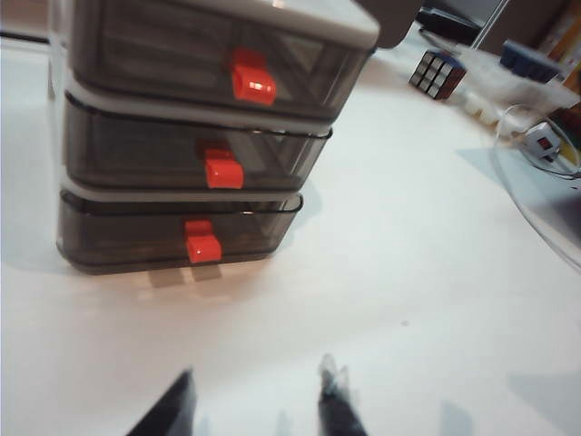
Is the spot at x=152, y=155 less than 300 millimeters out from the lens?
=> yes
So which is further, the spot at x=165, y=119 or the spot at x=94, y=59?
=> spot at x=165, y=119
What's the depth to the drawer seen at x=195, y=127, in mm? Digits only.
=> 193
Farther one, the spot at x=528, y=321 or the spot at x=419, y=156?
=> spot at x=419, y=156
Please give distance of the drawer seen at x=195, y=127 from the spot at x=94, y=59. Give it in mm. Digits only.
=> 50
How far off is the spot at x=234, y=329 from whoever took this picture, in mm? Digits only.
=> 233
